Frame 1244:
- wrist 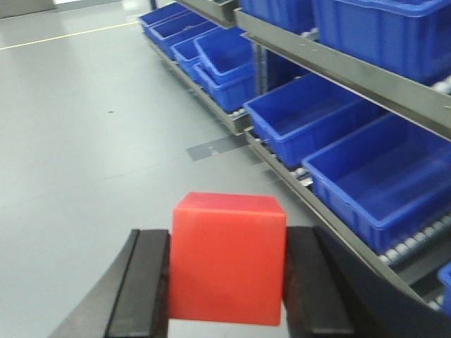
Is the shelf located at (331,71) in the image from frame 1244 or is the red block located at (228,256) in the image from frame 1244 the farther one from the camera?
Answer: Depth comparison of the shelf located at (331,71) in the image from frame 1244 and the red block located at (228,256) in the image from frame 1244: the farther is the shelf.
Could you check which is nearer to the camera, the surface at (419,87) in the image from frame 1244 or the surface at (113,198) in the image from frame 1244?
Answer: The nearer to the camera, of the surface at (419,87) in the image from frame 1244 and the surface at (113,198) in the image from frame 1244, is the surface at (419,87) in the image from frame 1244.
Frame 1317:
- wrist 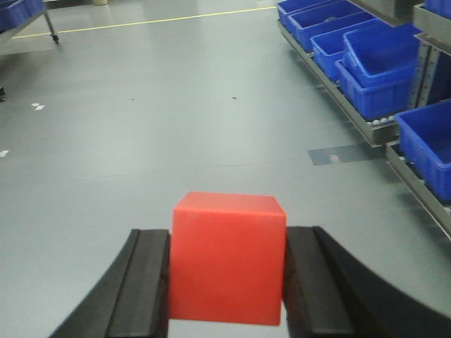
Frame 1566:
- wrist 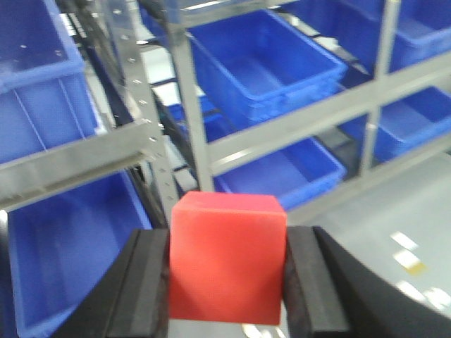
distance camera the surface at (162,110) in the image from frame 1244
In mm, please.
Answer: As far as I can tell, the surface at (162,110) in the image from frame 1244 is 2256 millimeters from the camera.
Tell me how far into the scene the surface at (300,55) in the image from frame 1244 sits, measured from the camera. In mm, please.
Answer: Measured from the camera, the surface at (300,55) in the image from frame 1244 is 1005 millimeters away.
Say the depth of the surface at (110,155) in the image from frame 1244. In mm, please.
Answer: The distance from the camera to the surface at (110,155) in the image from frame 1244 is 1915 millimeters.
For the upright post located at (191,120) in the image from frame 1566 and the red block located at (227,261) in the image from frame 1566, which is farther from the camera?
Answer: Comparing the upright post located at (191,120) in the image from frame 1566 with the red block located at (227,261) in the image from frame 1566, the object at greater depth is the upright post.
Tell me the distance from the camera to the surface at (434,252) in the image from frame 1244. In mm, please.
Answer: Looking through the camera, the surface at (434,252) in the image from frame 1244 is about 1041 millimeters away.
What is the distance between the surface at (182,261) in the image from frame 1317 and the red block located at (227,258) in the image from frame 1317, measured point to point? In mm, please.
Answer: Between the surface at (182,261) in the image from frame 1317 and the red block located at (227,258) in the image from frame 1317, the distance is 14 millimeters.
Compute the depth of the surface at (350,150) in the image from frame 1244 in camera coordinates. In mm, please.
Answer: The depth of the surface at (350,150) in the image from frame 1244 is 1205 millimeters.
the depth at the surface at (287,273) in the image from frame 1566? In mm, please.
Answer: Measured from the camera, the surface at (287,273) in the image from frame 1566 is 102 millimeters away.
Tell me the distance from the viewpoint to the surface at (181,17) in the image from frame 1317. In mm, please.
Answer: From where the picture was taken, the surface at (181,17) in the image from frame 1317 is about 3853 millimeters away.
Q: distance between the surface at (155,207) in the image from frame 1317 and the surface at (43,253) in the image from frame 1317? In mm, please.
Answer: The 3D distance between the surface at (155,207) in the image from frame 1317 and the surface at (43,253) in the image from frame 1317 comes to 453 millimeters.
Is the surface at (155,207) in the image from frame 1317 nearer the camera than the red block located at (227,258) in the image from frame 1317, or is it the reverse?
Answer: Of the surface at (155,207) in the image from frame 1317 and the red block located at (227,258) in the image from frame 1317, the one in front from the camera's view is the red block located at (227,258) in the image from frame 1317.
